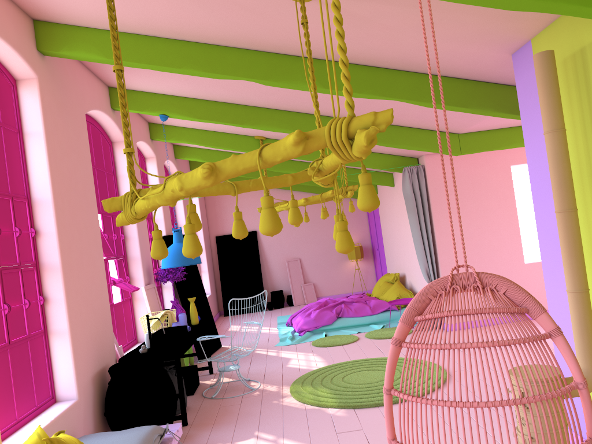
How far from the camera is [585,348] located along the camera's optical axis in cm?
318

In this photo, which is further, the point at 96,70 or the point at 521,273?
the point at 521,273

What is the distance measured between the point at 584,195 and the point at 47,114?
174 inches

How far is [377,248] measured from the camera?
44.6ft

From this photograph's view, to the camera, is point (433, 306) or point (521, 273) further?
point (521, 273)

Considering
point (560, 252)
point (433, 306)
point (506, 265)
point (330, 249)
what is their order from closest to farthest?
point (433, 306)
point (560, 252)
point (506, 265)
point (330, 249)

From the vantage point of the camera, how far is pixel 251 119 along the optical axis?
6.70 meters

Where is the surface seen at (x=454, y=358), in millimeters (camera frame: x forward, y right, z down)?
(2058, 635, 525)

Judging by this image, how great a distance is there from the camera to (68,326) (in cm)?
454

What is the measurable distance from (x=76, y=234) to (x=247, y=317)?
8483 mm

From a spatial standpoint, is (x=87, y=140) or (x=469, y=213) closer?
(x=87, y=140)

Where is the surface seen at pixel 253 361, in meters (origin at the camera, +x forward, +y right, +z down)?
(8.14, -0.67, 2.12)

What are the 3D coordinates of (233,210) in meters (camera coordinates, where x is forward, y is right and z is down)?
(14.37, -1.74, -0.50)

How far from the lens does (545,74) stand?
3218 millimetres

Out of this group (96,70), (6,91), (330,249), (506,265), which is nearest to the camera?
(6,91)

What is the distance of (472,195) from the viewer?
8479 millimetres

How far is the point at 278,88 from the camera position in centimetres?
579

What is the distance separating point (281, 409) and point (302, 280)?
8.62 m

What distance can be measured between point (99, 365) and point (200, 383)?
2.37m

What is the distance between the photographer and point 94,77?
242 inches

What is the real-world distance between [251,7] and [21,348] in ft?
10.5

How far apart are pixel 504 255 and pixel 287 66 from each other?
552 centimetres

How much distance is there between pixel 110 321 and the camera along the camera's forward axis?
5576 mm
